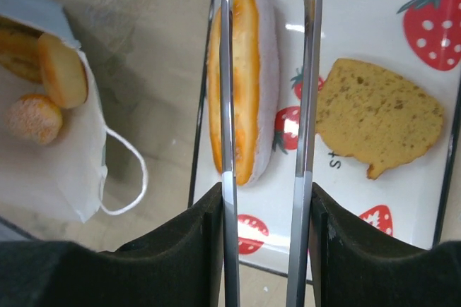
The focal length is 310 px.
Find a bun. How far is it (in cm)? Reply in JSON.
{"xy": [61, 66], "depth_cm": 32.9}
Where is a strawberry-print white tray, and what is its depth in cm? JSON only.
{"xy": [398, 29], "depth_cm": 28.8}
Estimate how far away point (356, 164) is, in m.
0.306
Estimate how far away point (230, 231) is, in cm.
11.8
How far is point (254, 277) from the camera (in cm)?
35.5
